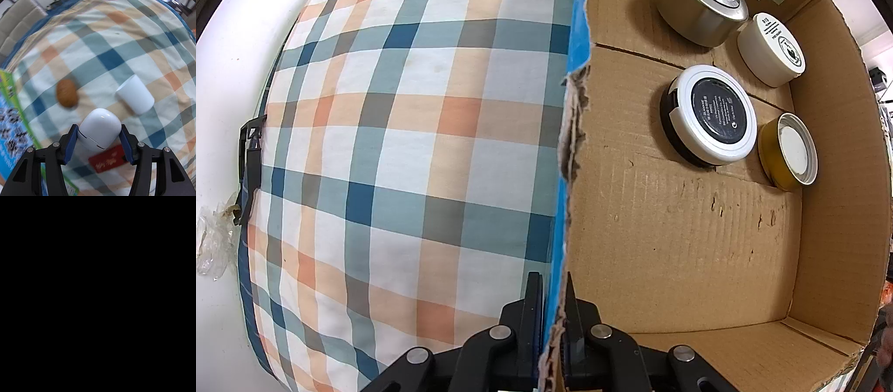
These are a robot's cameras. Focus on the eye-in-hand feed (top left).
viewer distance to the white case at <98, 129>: 101 millimeters.
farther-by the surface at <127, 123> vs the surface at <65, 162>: 64 millimeters.
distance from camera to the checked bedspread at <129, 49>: 123 millimeters.
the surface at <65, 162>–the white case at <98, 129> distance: 53 millimeters.
